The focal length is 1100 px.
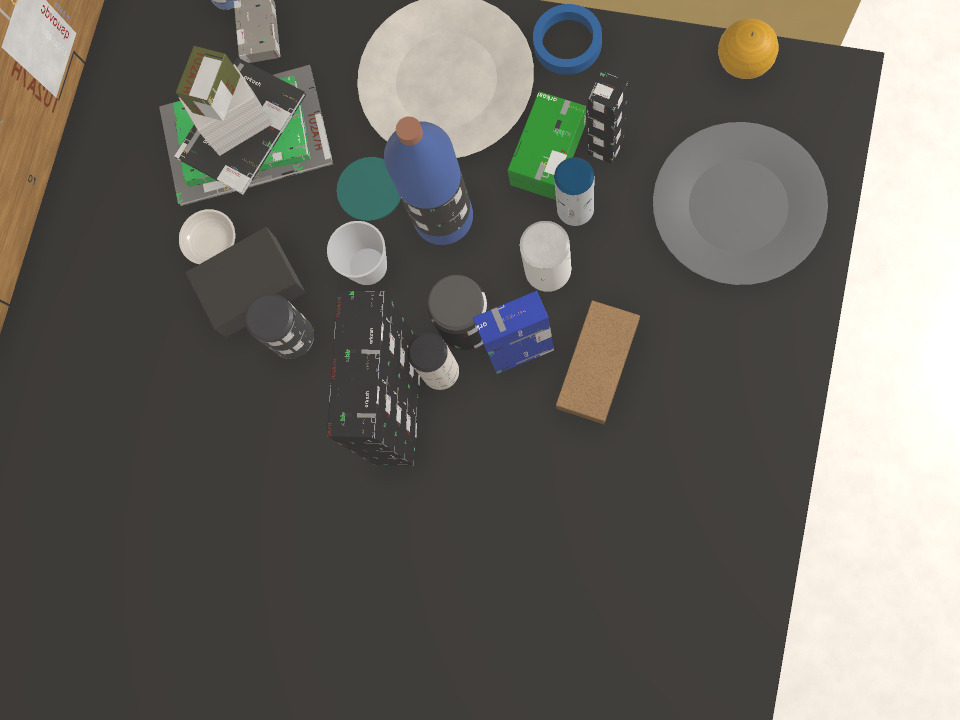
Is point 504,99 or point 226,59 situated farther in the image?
point 504,99

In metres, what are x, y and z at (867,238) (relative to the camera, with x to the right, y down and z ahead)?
(0.872, -0.273, 2.478)

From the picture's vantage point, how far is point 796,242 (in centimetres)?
153.0

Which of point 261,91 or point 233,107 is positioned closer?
point 233,107

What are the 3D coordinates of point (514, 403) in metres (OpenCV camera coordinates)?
(0.048, 0.061, 1.536)

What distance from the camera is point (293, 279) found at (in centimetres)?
154.9

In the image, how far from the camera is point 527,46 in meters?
1.63

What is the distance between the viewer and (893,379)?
2.41 metres

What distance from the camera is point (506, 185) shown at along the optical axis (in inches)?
63.13

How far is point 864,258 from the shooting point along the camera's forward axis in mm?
2469

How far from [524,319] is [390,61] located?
528 millimetres

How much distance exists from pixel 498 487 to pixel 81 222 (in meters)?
0.75

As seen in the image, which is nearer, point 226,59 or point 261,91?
point 226,59

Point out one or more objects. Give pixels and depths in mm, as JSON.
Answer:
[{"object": "box", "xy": [208, 83], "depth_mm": 1463}]

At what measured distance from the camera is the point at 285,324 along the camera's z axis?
57.67 inches

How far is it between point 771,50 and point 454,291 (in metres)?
0.56

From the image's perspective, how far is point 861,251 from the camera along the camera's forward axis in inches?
97.36

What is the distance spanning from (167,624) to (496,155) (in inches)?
31.96
